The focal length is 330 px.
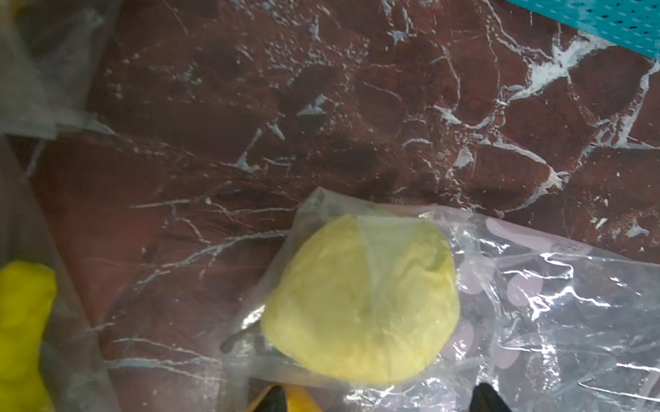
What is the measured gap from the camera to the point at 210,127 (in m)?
0.168

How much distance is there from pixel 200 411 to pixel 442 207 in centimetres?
16.4

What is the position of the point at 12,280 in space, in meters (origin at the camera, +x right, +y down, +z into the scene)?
(-0.116, 0.026, 0.143)

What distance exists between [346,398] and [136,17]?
20.6cm

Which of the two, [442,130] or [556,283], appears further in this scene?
[556,283]

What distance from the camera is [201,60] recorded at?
6.50 inches

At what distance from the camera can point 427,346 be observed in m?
0.130

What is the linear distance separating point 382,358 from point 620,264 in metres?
0.225

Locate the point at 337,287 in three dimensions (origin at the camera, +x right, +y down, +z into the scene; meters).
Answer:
(0.004, 0.030, 0.131)

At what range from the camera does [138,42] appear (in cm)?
16.0

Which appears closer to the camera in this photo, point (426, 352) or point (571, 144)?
point (426, 352)

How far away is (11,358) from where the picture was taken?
0.136 meters

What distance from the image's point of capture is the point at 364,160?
0.182 metres

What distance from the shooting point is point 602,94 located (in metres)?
0.209

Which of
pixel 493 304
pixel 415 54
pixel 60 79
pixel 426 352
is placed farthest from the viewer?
pixel 493 304

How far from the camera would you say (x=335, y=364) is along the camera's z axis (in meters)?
0.132

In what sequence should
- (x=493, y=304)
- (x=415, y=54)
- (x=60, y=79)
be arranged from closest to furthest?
(x=60, y=79)
(x=415, y=54)
(x=493, y=304)

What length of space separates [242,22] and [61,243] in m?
0.121

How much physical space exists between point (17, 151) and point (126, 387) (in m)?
0.107

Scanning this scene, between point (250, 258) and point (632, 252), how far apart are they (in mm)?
280

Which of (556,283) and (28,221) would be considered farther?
(556,283)

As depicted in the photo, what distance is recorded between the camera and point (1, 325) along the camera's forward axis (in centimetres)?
13.6

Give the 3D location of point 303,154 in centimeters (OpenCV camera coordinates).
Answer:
(-1.2, -2.5, 17.7)
